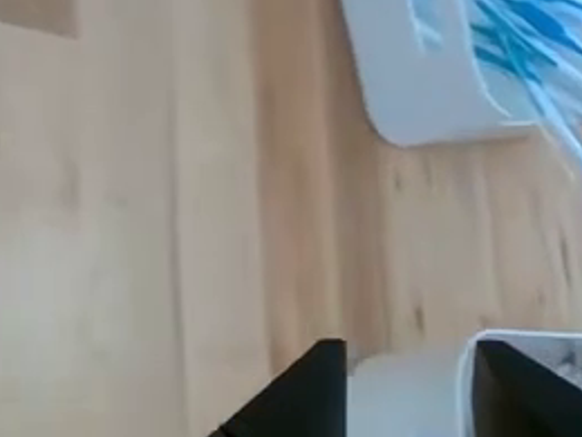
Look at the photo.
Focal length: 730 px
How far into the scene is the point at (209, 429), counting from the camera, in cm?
That's 30.8 centimetres.
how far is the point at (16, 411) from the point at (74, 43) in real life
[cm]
Approximately 14.7 centimetres.
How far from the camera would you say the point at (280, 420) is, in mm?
I'd say 77 millimetres.
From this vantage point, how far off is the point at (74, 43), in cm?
The camera is 30.8 centimetres from the point at (74, 43).
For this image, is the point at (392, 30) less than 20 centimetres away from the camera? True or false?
False.
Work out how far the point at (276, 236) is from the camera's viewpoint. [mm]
The point at (276, 236) sits about 350 millimetres away.
